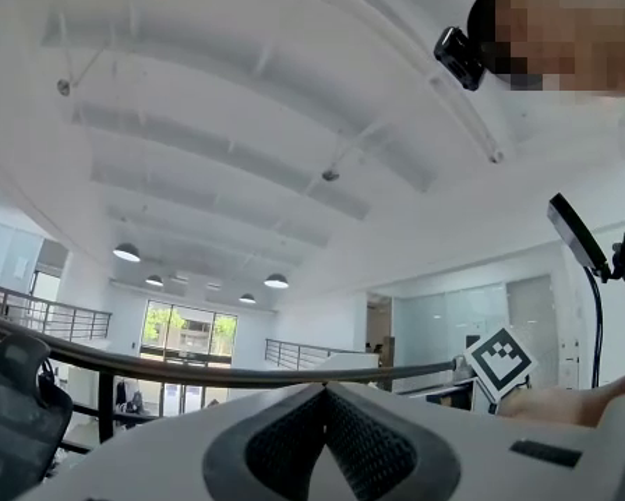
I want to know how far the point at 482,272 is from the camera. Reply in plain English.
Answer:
Close to 3.33 meters.
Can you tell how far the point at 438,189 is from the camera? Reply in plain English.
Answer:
Around 3.14 meters.
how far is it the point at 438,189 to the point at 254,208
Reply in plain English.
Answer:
Best guess: 3.78 meters.
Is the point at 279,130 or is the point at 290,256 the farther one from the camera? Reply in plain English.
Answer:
The farther one is the point at 290,256.
